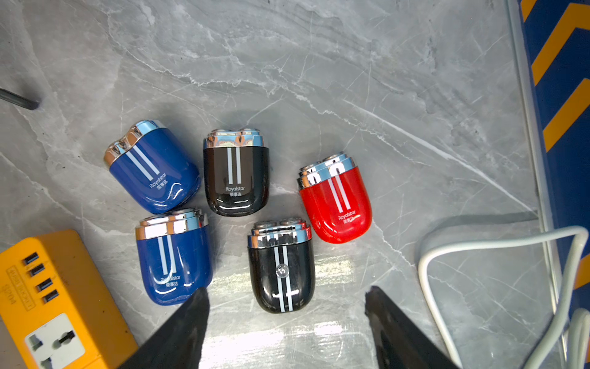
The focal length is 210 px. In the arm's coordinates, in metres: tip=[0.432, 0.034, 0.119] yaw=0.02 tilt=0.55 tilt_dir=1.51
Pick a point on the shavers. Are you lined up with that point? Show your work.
Shavers: pixel (236, 179)
Where the gripper would land: (285, 255)
Gap right in the picture ≈ -0.041 m
Gap up in the picture ≈ 0.057 m
Picture right, in the arm's axes = (cos(yaw), sin(yaw)) = (cos(0.02), sin(0.02)) = (1.000, 0.020)
Picture up, in the arm's axes = (-sin(yaw), cos(yaw)) = (-0.020, 1.000)
Move = gap right × picture right + gap up × picture up = -0.041 × (1.000, 0.020) + 0.057 × (-0.020, 1.000) = (-0.042, 0.056) m
Target = tip + move = (0.432, 0.034) + (-0.042, 0.056) = (0.390, 0.090) m
Distance to move = √((-0.042)² + 0.056²) = 0.070 m
Lined up (within 0.02 m)? 0.070 ≥ 0.02, so no
